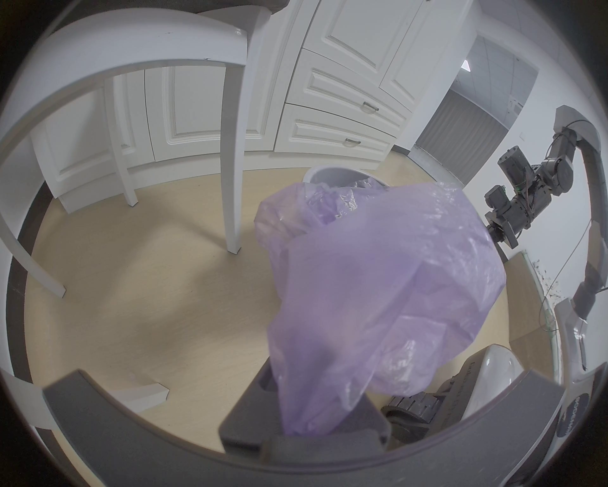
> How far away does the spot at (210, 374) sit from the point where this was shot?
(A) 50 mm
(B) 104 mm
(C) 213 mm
(C) 213 mm
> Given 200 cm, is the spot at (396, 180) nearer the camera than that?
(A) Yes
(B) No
(A) Yes
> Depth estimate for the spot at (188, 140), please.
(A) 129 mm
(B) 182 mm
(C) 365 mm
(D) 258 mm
(C) 365 mm
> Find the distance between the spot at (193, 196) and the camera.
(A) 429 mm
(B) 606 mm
(A) 429 mm
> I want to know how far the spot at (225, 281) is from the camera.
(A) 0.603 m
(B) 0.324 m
(B) 0.324 m
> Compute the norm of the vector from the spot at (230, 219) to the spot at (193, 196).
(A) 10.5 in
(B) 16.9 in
(A) 10.5 in
